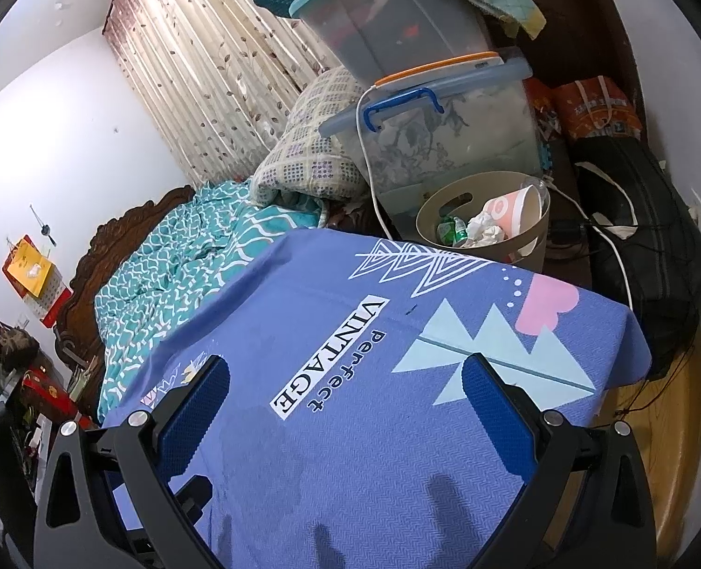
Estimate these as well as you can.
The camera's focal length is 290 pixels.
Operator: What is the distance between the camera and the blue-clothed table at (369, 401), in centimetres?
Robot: around 23.3 centimetres
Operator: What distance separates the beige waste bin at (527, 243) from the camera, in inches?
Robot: around 12.5 inches
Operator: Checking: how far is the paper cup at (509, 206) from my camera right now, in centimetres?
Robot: around 33.1 centimetres
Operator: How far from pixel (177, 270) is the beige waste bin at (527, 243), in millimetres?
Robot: around 1342 millimetres
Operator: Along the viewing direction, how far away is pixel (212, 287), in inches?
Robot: around 27.0 inches
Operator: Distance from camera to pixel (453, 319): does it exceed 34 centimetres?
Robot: nope
